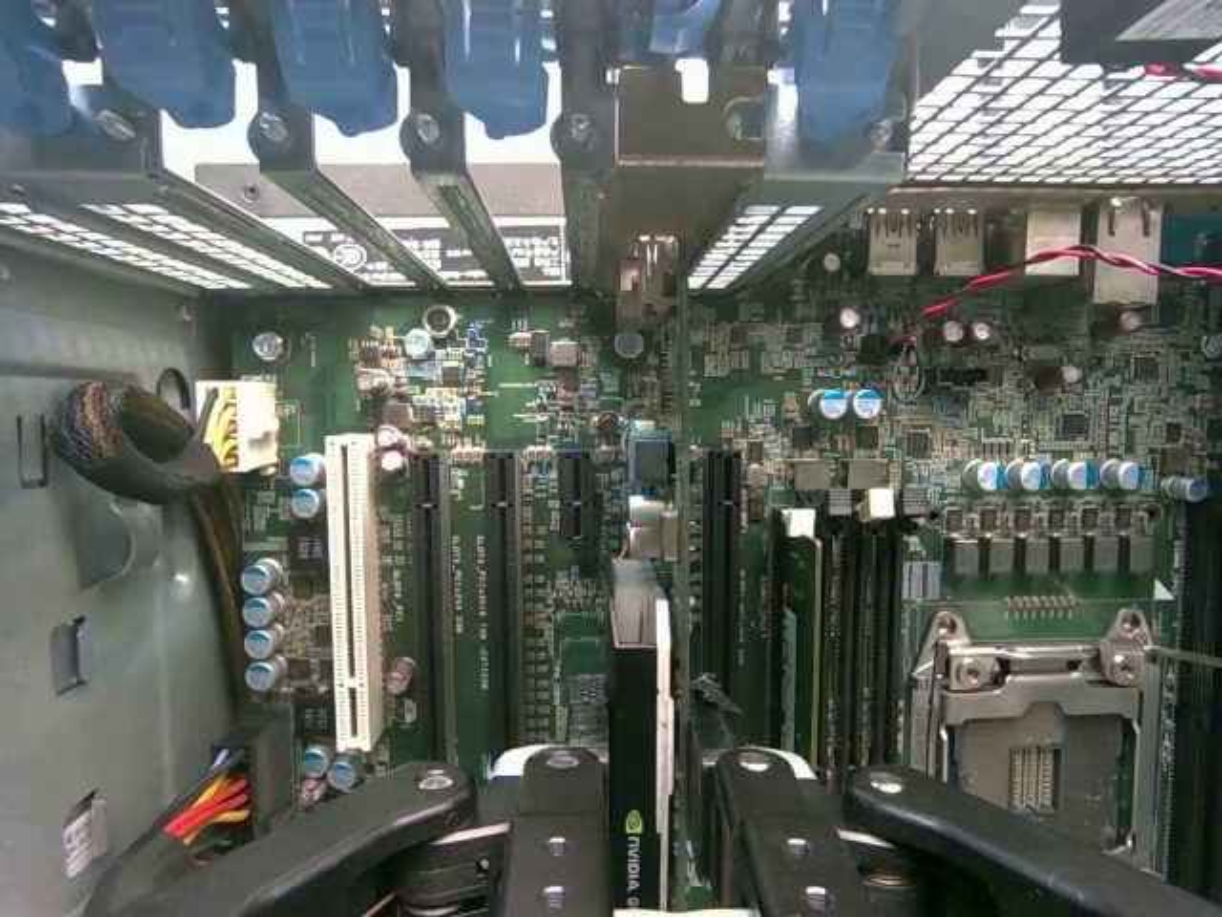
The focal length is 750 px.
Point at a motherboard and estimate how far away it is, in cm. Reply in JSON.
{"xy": [905, 530], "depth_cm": 20.4}
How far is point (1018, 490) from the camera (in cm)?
21.7
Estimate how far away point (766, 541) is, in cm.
21.6
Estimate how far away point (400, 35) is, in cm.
9.1
